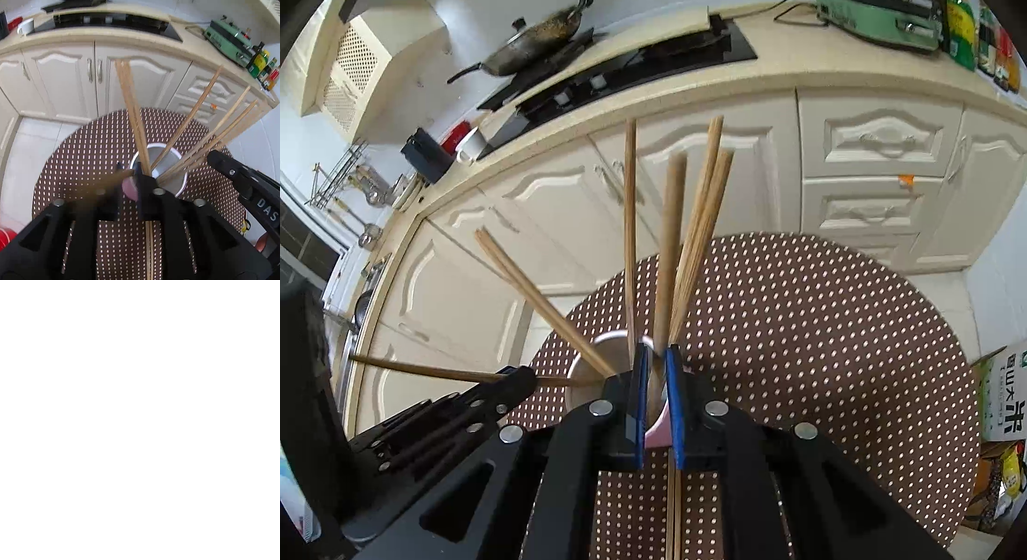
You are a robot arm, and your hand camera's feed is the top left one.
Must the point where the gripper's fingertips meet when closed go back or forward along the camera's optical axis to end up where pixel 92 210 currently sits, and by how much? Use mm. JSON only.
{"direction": "back", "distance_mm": 71}

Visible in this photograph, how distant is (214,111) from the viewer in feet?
2.435

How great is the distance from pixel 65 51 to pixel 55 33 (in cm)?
10.2

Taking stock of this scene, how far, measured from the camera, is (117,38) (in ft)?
1.221

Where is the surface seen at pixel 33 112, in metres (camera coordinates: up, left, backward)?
(0.216, 0.866, -0.813)

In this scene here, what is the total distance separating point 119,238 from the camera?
0.202m

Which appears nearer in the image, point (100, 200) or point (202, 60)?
point (100, 200)

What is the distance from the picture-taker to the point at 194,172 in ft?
0.970

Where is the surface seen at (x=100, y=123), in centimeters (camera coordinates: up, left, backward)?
(4.0, 9.2, -29.7)

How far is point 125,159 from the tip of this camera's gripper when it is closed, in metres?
0.145

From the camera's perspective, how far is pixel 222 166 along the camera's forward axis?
4.38 inches

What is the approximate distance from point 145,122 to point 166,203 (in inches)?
10.59

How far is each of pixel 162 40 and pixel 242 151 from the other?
3.635ft

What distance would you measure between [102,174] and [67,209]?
0.645 feet

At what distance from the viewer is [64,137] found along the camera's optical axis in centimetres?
94.6

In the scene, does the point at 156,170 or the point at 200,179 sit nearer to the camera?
the point at 156,170

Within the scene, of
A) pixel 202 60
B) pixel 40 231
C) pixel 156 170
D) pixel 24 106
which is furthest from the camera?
pixel 24 106

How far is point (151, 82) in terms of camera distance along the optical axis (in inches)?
22.93

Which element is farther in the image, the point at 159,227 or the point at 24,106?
the point at 24,106

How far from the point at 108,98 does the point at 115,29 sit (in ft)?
1.261

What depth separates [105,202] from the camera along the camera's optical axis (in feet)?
0.229

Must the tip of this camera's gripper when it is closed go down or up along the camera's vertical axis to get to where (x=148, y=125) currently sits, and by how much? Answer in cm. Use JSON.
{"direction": "up", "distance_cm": 6.3}

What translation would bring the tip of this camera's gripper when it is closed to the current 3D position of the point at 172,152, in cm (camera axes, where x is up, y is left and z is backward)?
(1.0, -5.8, -5.5)

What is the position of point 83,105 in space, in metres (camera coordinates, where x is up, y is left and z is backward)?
(0.214, 0.352, -0.763)

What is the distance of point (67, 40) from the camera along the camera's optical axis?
0.353 metres

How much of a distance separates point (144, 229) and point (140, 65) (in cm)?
56.3

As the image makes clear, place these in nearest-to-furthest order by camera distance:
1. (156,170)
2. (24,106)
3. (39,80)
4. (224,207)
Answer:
1. (156,170)
2. (224,207)
3. (39,80)
4. (24,106)
